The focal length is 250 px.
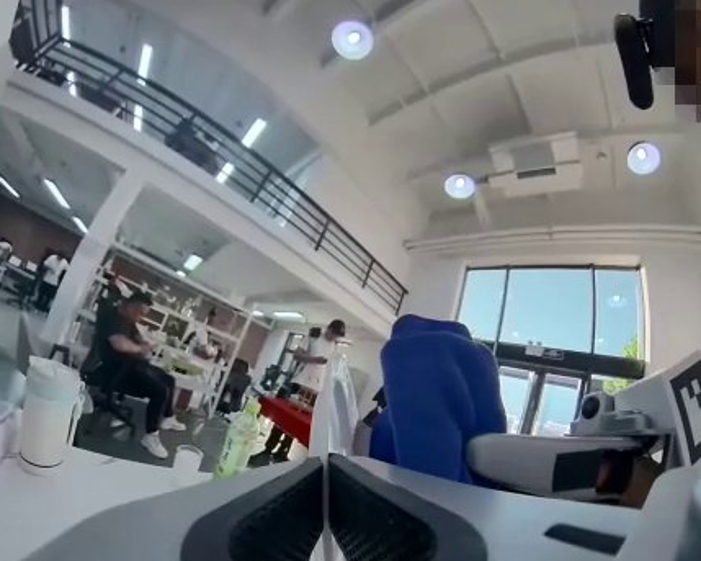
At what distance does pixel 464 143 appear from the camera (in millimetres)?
4496

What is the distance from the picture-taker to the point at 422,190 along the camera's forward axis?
5783mm

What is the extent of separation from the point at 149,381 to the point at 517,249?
6080mm

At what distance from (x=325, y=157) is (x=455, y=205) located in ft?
10.246

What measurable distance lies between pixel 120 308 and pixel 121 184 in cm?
163.0

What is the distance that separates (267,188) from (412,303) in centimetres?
387.4

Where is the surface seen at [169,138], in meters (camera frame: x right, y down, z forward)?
(-2.405, -2.126, 2.819)

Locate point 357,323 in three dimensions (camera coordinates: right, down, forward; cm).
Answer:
(14.2, 84.5, 494.3)

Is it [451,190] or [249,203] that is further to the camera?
[451,190]

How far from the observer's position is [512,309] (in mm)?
4502

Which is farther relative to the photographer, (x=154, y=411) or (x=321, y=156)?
(x=321, y=156)

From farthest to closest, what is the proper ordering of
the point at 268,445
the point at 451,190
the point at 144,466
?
the point at 451,190
the point at 268,445
the point at 144,466

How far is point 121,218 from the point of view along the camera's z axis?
2083mm

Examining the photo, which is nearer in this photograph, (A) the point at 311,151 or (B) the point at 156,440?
(B) the point at 156,440

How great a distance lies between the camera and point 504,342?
425.5cm

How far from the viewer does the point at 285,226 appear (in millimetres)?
4014

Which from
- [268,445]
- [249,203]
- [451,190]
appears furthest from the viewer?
[451,190]

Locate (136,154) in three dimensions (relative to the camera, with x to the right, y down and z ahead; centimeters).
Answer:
(-232.7, -157.8, 216.9)

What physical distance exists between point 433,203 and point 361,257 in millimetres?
2459

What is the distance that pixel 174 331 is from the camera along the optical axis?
226.26 inches

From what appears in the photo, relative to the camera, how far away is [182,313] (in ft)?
8.224

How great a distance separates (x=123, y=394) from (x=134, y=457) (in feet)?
1.889

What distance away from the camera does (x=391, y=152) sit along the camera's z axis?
535.4 cm
